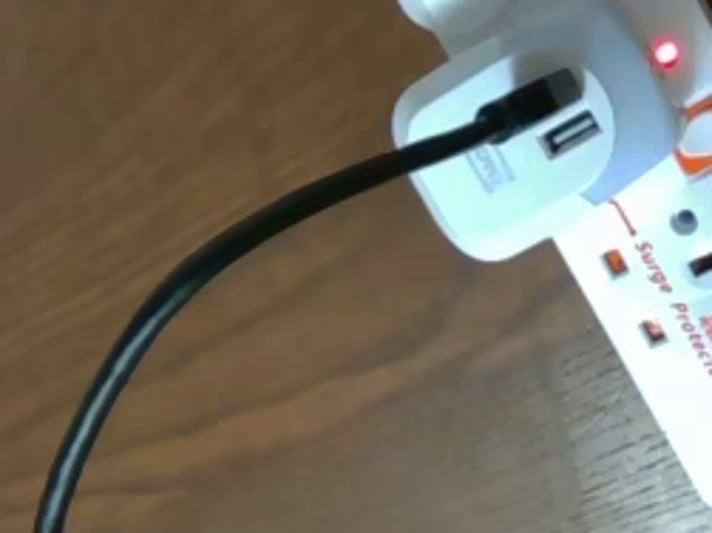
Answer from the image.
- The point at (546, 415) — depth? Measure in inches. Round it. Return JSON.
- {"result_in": 12}
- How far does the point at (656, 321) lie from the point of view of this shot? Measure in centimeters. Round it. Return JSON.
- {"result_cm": 25}
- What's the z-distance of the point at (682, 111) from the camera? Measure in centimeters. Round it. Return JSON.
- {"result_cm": 23}
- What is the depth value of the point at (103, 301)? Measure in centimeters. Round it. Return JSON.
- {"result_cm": 37}
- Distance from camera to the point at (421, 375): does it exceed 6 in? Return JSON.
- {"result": true}
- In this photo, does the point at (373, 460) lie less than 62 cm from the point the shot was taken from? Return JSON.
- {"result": true}
